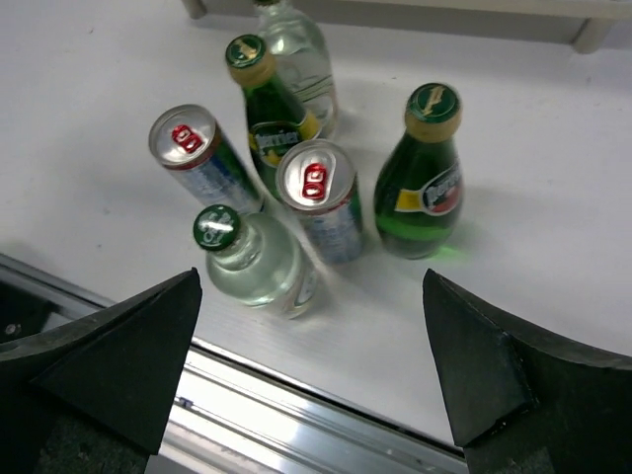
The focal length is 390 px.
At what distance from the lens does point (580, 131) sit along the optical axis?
1.207 feet

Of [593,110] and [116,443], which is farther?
[593,110]

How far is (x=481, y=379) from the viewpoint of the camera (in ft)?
0.305

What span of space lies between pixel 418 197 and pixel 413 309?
131 millimetres

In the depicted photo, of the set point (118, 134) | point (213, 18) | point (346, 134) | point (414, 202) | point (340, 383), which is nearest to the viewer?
point (414, 202)

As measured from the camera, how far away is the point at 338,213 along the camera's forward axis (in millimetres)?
253

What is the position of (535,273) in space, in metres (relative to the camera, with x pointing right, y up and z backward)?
(0.183, -0.033, -0.334)

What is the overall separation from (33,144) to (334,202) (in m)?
0.443

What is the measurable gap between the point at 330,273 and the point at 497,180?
18.1 centimetres

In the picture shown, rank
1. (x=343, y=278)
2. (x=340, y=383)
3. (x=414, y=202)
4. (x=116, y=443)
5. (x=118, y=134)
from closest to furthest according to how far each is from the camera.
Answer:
(x=116, y=443) → (x=414, y=202) → (x=340, y=383) → (x=343, y=278) → (x=118, y=134)

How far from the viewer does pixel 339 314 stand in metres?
0.350

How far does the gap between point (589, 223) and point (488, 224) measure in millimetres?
85

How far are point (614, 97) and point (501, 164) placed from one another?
0.132 metres

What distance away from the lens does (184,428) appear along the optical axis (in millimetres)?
339

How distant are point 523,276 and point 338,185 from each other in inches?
7.84

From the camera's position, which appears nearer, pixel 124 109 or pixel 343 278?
pixel 343 278

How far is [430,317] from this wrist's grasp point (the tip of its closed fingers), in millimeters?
46

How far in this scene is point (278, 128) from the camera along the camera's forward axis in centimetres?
26.7

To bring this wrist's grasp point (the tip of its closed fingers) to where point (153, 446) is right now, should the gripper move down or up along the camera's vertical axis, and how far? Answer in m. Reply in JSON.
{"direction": "down", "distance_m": 0.043}

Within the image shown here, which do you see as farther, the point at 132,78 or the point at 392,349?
the point at 132,78

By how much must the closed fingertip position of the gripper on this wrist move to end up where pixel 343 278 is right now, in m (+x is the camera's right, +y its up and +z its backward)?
(0.023, -0.022, -0.210)

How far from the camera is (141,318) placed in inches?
4.05

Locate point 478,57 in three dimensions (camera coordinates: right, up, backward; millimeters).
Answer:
(165, 190, -412)

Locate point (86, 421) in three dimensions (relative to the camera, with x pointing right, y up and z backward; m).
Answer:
(-0.050, -0.039, -0.080)

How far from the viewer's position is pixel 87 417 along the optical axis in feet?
0.263

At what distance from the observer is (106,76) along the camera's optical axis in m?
0.491

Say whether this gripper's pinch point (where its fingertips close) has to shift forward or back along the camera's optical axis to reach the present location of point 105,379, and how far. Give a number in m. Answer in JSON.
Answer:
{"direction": "back", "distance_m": 0.063}
